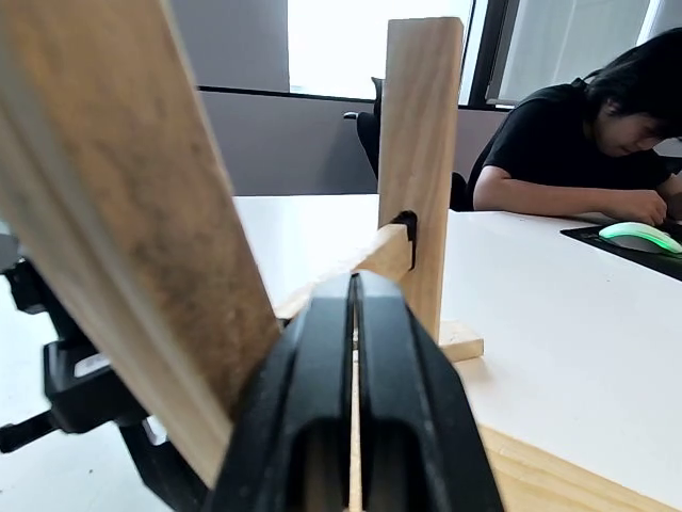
- Along the viewing direction, how far away is the surface at <428, 241> (inches)?
- It's 6.7 in away.
- How far does the surface at <512, 459> lie from the point of view of this shot (inches)?
- Its depth is about 7.8 in.
- For this image, determine the depth of the surface at <191, 236>. I need it in inches.
- 2.6 in.
- From the camera, how far is the surface at <609, 125> (inches)?
- 27.5 in from the camera.
- The surface at <108, 267> is how far from the camera (inches)?
- Around 2.4 in.
- Which is closer to where the photo was taken from, the surface at <562, 189> or the surface at <389, 196>?
- The surface at <389, 196>, by the look of it.
- Give me the direct distance from the surface at <389, 196> to the surface at <562, 189>. I need it in inches.
- Estimated: 27.7 in.
